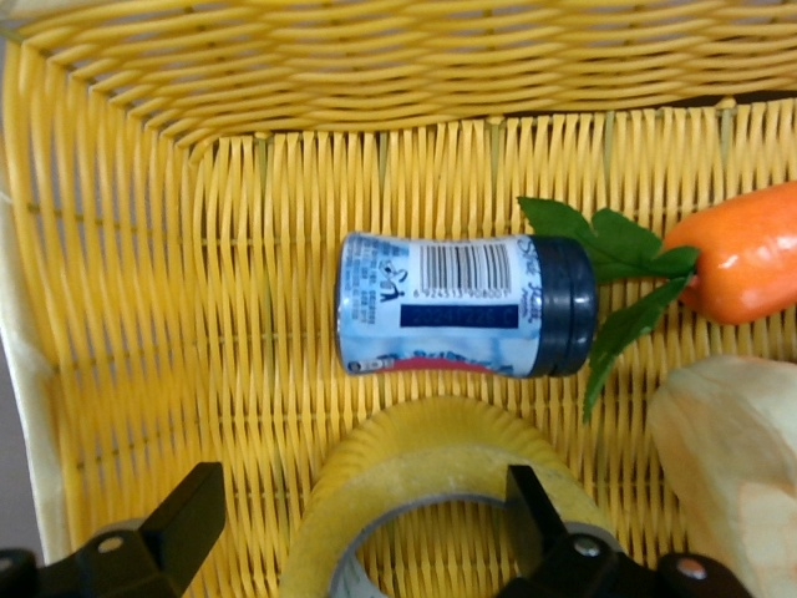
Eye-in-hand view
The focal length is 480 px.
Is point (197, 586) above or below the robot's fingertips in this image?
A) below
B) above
A
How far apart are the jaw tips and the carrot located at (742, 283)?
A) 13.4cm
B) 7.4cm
A
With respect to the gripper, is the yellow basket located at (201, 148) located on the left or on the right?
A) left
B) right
A
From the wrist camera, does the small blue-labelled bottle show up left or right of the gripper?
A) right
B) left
A
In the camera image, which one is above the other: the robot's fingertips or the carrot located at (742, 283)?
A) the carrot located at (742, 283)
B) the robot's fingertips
A
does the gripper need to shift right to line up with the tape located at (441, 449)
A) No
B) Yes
B
